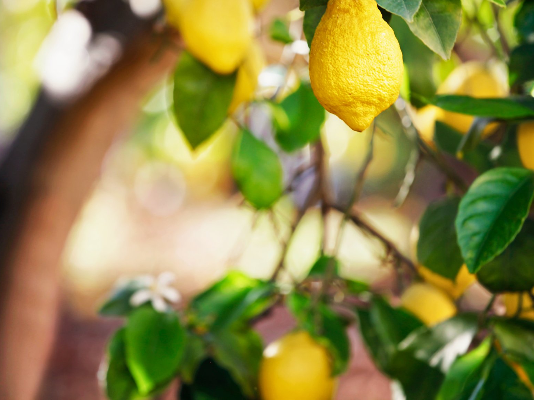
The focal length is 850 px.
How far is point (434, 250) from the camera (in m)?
0.77
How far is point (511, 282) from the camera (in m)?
0.69
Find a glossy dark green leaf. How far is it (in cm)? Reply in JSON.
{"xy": [503, 107], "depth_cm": 65.1}
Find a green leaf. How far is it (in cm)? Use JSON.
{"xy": [493, 213], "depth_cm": 62.6}
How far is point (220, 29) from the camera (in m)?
0.75
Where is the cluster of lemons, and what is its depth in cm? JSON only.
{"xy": [221, 15], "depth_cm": 75.6}
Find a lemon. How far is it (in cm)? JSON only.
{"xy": [354, 60], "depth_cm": 51.7}
